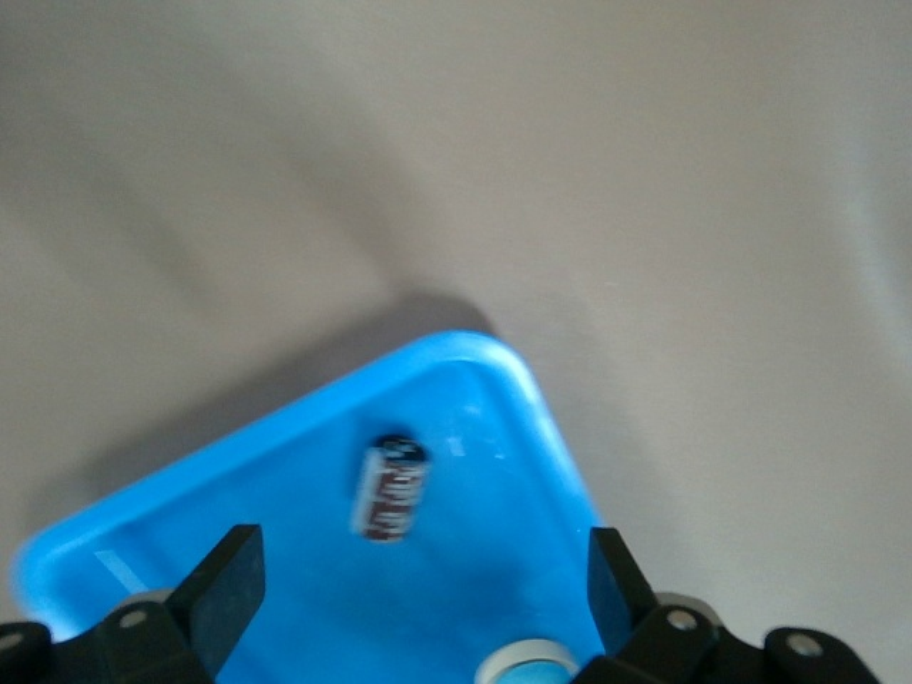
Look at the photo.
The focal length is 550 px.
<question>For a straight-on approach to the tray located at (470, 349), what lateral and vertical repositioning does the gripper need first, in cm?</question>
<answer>Right by 1.5 cm; up by 5.4 cm</answer>
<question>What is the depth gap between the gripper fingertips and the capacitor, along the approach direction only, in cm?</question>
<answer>9.7 cm</answer>
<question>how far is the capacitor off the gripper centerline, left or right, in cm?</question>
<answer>Left by 2.3 cm</answer>
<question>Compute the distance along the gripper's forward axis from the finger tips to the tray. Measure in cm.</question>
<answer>8.4 cm</answer>
